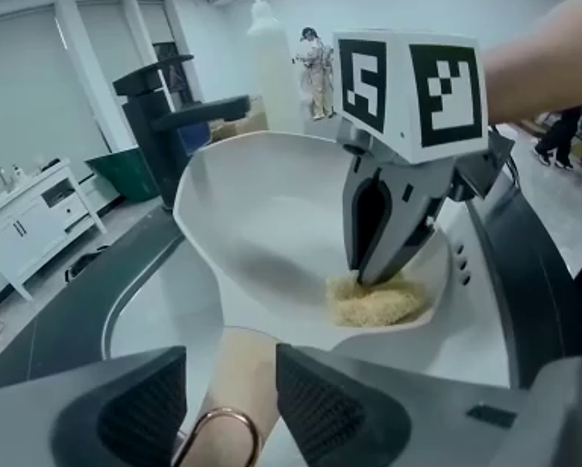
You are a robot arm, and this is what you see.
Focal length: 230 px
the depth at pixel (366, 97)?
Answer: I'd estimate 12.9 cm.
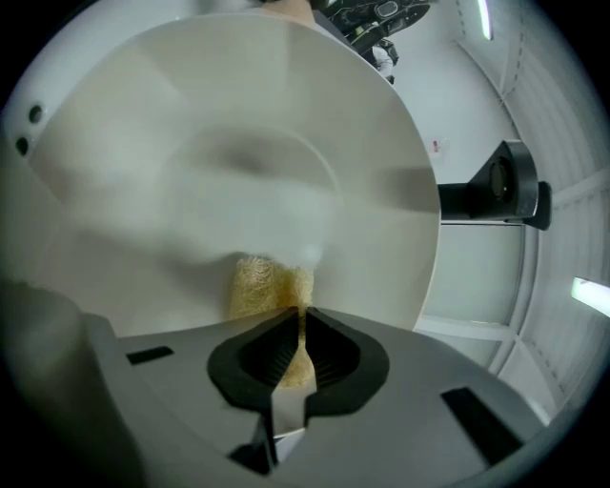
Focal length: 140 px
the depth at the scrubber at (262, 287)?
Answer: I'd estimate 11.6 cm.
